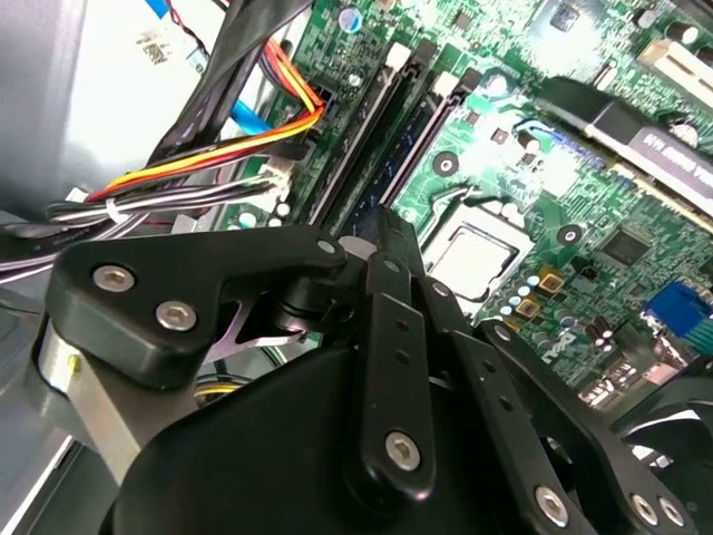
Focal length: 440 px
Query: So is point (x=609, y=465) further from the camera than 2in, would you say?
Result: Yes.
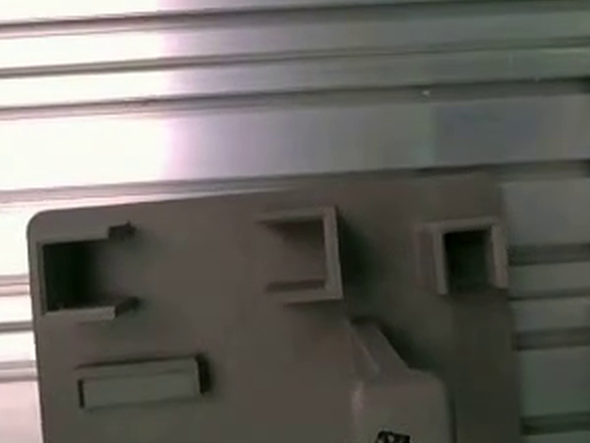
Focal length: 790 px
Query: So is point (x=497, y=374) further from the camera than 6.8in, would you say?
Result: Yes.
